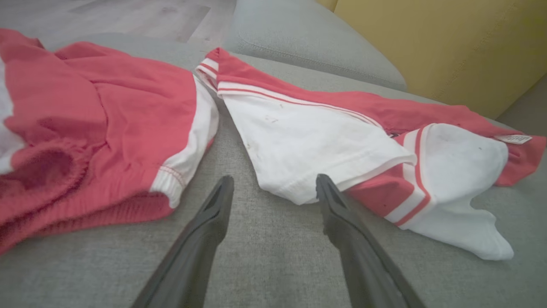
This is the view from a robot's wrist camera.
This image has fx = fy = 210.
Let me know whether the garment at <307, 141> is farther from the camera than 0.08 m. Return a boolean.
Answer: True
So how far is the point at <417, 113> from the garment at <307, 141>?
Answer: 0.148 m
The point at <375, 124> is how far from the camera?
Answer: 0.183 m
If you measured from the camera, would the point at <245, 249> or the point at <417, 113> be closer?
Answer: The point at <245, 249>
If I'm looking through this camera, how far away is the point at <253, 197>?
Answer: 0.149 m
Is it the point at <142, 43> or the point at <475, 259> that's closer to the camera?
Answer: The point at <475, 259>
Find the depth of the point at <55, 66>.
Answer: 0.170 m
